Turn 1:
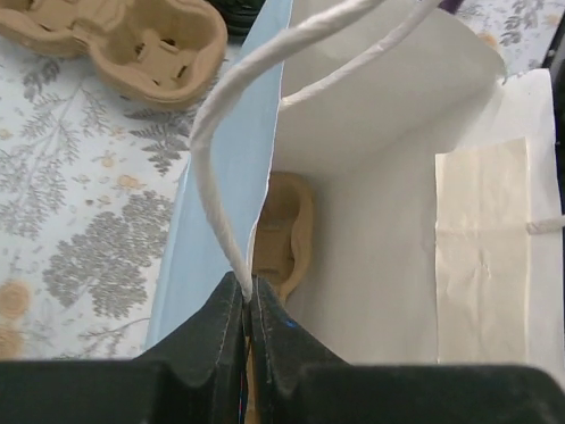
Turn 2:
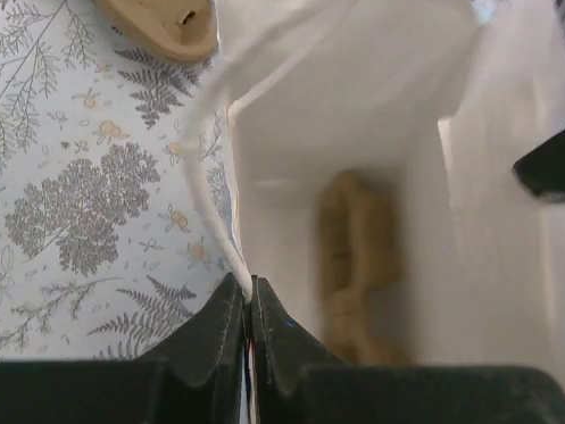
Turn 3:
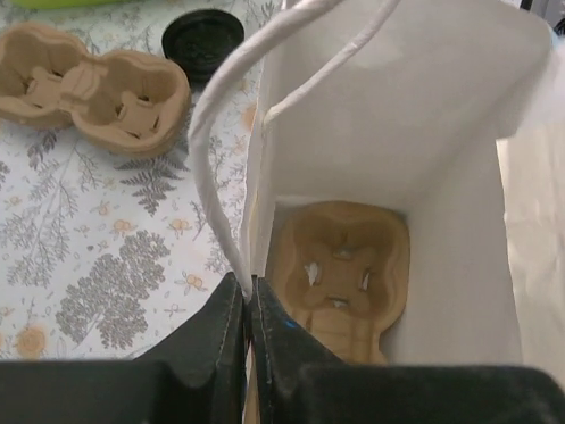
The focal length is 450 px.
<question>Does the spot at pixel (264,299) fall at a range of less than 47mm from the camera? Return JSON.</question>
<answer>{"result": false}</answer>
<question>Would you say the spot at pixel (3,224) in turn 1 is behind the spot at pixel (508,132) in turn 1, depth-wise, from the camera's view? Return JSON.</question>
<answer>{"result": true}</answer>
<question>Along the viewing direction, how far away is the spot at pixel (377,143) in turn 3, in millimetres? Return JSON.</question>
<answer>{"result_mm": 266}</answer>
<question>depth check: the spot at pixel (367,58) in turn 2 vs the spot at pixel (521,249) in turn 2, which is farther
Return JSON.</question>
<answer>{"result": "spot at pixel (367,58) in turn 2"}</answer>
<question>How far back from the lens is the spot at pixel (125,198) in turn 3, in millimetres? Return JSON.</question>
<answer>{"result_mm": 463}</answer>
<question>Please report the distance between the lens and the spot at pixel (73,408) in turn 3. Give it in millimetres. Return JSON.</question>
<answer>{"result_mm": 29}</answer>
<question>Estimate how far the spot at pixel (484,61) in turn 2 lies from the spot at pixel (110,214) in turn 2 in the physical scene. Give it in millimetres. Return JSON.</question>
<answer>{"result_mm": 296}</answer>
